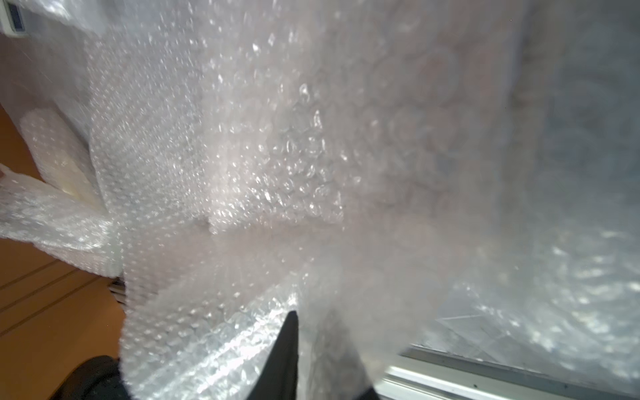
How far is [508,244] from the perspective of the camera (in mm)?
110

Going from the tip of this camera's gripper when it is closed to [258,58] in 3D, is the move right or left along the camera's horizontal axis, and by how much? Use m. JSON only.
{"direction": "left", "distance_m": 0.031}

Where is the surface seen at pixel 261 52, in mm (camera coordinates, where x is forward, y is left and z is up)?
(122, 29, 72)

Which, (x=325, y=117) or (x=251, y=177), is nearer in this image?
(x=325, y=117)

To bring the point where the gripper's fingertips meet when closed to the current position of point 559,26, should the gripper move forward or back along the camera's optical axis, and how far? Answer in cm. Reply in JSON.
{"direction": "back", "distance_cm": 1.7}

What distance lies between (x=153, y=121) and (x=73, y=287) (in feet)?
1.890

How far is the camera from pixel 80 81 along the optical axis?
0.791 ft

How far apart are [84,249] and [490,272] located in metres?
0.409

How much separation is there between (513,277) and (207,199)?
21.0 centimetres

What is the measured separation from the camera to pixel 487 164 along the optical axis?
0.329 ft

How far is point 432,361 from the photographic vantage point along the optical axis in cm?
16.4

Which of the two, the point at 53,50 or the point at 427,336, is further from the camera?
the point at 53,50

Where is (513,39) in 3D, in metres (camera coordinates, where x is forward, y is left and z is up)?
(0.084, -0.075, 0.055)

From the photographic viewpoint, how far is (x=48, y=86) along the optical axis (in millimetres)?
284

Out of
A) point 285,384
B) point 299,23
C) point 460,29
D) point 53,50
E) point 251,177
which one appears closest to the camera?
point 285,384

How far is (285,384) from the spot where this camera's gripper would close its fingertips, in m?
0.035

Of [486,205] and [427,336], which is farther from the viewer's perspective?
[427,336]

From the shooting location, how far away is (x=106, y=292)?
1.824 ft

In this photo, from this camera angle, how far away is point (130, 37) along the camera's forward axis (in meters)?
0.173

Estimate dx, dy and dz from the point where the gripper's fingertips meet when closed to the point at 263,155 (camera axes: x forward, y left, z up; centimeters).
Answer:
(4.4, 3.2, 7.4)

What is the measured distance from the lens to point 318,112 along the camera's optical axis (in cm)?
11.7

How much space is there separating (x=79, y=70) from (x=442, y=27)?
0.334m

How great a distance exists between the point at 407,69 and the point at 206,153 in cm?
14.7

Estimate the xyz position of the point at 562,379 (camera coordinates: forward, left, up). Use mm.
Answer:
(125, -138, -95)

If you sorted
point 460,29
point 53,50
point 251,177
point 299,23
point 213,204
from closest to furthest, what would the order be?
point 460,29
point 299,23
point 251,177
point 213,204
point 53,50

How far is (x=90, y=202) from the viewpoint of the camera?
27.6cm

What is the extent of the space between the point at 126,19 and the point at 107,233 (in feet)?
0.747
